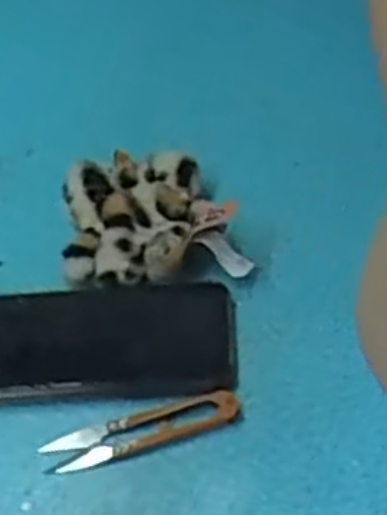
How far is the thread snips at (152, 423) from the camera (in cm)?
47.9
